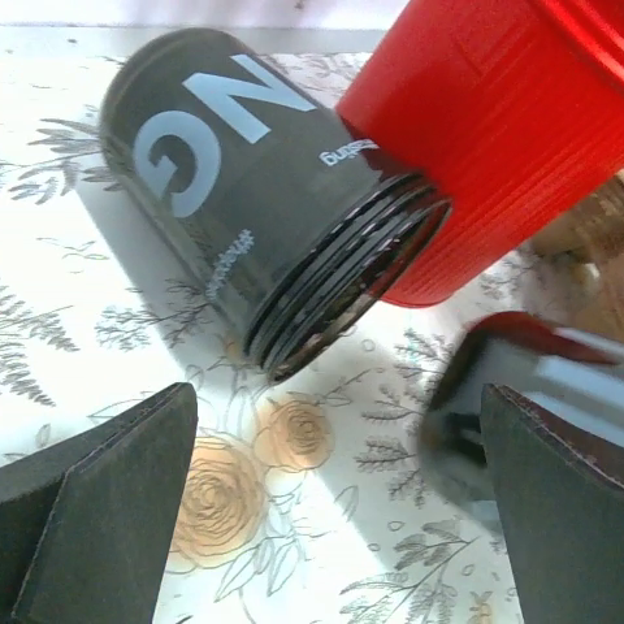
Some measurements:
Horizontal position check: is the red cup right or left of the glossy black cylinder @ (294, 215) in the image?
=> Right.
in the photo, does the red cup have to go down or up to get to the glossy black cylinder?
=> Down.
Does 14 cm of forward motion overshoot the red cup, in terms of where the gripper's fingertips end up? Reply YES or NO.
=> YES.
